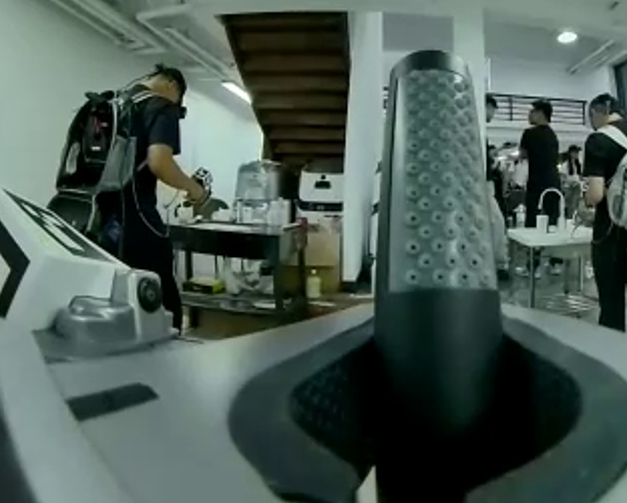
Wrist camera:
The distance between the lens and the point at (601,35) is 1.42 m.
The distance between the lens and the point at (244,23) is 2.64 m.
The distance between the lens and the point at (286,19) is 2.53 m.
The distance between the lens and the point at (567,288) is 1.87 m.
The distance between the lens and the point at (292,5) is 2.15 m.
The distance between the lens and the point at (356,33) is 2.42 m.
